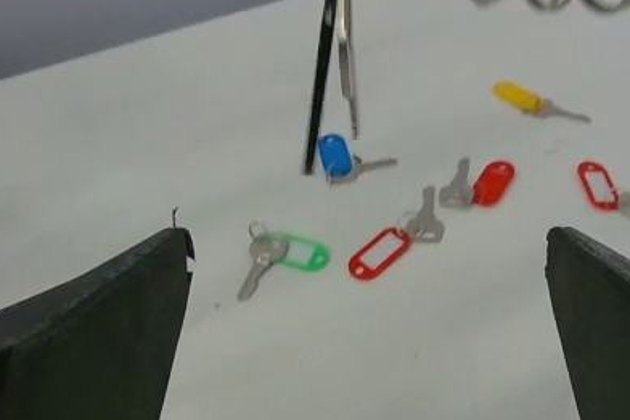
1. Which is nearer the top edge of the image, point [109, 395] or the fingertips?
The fingertips
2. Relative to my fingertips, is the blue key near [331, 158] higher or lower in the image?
Higher
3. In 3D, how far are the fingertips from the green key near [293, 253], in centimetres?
27.6
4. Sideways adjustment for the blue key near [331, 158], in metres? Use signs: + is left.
+0.031
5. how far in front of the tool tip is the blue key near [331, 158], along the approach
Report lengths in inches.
8.9
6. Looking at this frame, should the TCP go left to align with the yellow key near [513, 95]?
No
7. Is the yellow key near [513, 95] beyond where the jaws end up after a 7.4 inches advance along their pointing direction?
Yes
